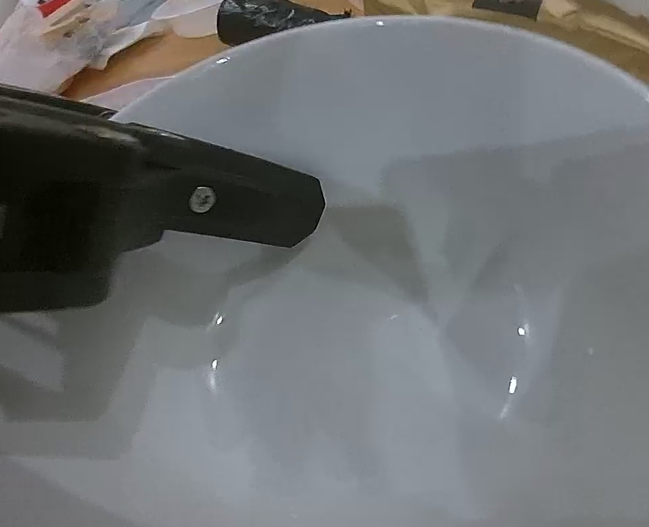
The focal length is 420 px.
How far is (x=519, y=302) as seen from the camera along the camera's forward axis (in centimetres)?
10.6

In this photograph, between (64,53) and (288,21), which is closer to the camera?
(288,21)

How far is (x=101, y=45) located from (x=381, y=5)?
0.29 meters

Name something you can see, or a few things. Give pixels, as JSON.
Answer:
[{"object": "bowl", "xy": [425, 381]}]

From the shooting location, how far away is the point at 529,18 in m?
0.14

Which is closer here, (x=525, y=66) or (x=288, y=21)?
(x=525, y=66)

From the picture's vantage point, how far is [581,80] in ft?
0.24

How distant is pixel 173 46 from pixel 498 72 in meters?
0.34

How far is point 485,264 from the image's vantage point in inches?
4.31

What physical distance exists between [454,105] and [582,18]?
10.9 cm

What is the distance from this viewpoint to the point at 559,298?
9.8 centimetres

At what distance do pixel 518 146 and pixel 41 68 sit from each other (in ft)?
1.25

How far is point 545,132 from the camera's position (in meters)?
0.09

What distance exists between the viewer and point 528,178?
0.311ft

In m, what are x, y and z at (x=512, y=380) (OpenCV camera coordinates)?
(0.052, 0.032, 0.102)

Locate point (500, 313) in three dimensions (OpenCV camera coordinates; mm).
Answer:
(50, 14, 108)

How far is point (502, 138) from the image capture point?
0.09 metres
